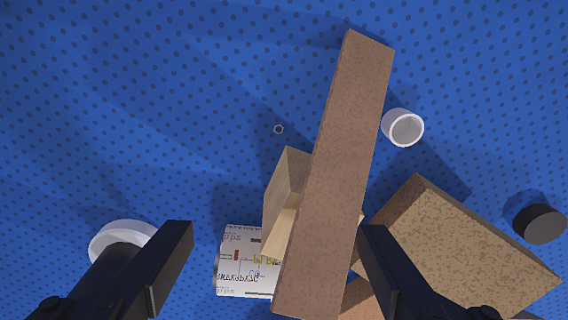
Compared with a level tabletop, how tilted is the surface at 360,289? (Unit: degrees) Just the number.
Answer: 90
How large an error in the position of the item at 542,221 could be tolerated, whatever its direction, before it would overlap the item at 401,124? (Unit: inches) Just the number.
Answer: 7.6
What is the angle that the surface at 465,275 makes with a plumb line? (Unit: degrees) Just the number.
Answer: 74
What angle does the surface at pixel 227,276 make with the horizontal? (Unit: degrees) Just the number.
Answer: 18
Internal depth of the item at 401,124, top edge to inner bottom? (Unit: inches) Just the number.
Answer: 0.8
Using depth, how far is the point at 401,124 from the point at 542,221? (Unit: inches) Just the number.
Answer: 8.6
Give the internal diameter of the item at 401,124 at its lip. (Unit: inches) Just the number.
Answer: 1.1
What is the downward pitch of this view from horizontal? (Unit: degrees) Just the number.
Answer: 65
